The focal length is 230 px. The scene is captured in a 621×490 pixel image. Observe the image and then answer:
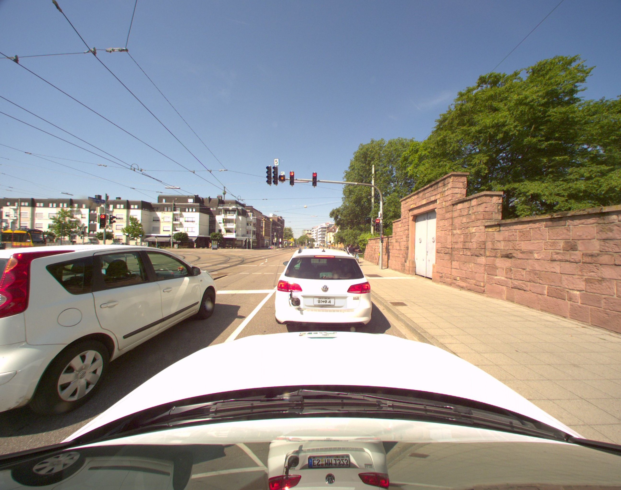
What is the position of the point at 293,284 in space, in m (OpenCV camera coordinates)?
(-0.37, 0.70, 4.01)

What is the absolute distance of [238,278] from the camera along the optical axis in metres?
10.4

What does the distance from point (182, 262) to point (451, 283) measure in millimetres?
8024

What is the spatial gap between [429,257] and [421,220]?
1811mm

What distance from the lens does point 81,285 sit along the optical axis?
7.51ft

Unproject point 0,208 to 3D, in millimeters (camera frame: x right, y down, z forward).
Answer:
(-84352, -9223, 62341)

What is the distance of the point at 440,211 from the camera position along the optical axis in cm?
864

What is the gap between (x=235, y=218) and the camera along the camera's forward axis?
69335 millimetres

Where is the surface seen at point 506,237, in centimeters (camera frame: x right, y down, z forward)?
(471, -15, 572)

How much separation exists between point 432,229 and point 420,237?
113 centimetres

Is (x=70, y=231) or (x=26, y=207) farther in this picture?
(x=26, y=207)

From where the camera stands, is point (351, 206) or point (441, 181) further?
point (351, 206)

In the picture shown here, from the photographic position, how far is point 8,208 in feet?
204

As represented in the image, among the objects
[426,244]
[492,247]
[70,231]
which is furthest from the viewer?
[70,231]

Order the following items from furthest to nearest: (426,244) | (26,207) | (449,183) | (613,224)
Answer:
(26,207)
(426,244)
(449,183)
(613,224)

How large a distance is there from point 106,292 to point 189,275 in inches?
66.8

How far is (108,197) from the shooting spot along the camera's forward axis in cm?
1478

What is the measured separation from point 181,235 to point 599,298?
67844mm

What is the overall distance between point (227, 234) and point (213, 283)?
225 feet

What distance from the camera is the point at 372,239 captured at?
64.6ft

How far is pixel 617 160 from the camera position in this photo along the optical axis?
12077 millimetres

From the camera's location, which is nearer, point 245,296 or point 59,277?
point 59,277

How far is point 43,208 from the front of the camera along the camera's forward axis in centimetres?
6190
